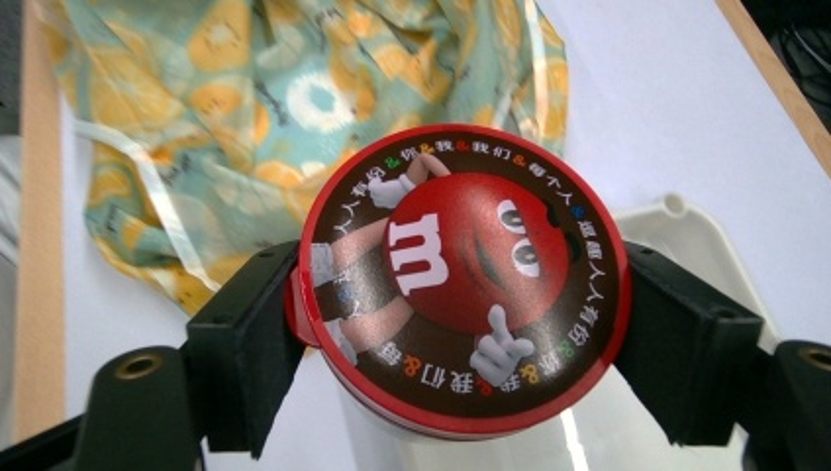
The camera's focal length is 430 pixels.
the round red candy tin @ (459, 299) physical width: 6.4 centimetres
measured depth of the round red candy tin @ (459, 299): 8.0 centimetres
